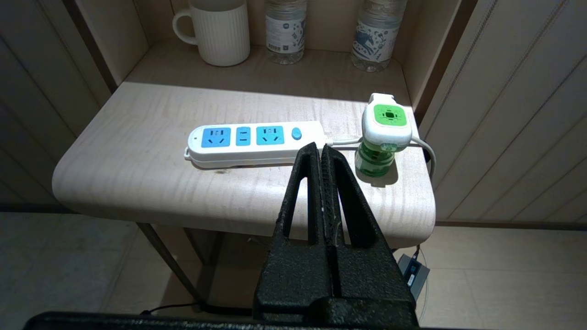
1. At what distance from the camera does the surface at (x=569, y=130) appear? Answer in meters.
About 0.751 m
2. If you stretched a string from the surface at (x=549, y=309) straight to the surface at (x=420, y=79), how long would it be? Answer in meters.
About 1.159 m
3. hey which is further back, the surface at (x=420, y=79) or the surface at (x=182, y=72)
The surface at (x=182, y=72)
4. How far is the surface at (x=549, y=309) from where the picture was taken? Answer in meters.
About 1.042 m
